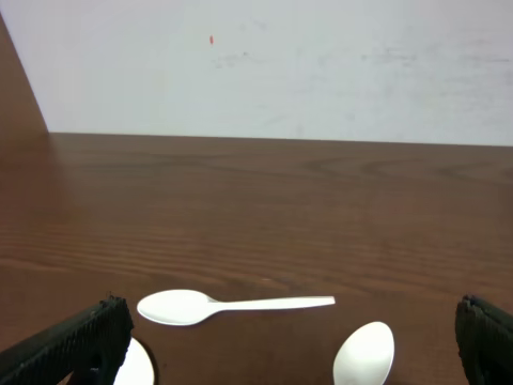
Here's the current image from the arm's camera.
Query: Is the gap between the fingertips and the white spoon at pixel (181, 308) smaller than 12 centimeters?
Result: no
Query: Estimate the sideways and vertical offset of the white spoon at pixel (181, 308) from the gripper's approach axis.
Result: left by 9.1 centimeters, down by 14.7 centimeters
